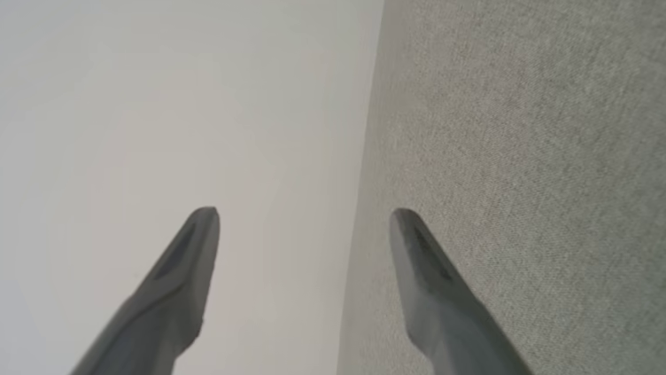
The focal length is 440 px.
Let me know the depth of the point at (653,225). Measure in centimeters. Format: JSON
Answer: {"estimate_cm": 12.1}
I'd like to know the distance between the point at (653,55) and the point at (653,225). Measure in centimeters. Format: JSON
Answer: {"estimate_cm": 4.4}
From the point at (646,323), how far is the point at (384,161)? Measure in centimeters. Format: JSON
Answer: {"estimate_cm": 21.8}
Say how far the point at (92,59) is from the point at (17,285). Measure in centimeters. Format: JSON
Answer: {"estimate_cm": 41.8}
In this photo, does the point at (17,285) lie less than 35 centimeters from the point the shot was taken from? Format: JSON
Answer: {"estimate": false}
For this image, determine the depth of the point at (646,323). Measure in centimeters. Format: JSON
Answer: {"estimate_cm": 12.6}
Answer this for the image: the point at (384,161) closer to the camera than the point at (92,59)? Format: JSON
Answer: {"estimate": true}
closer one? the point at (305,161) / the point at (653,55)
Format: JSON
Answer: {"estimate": "point at (653,55)"}
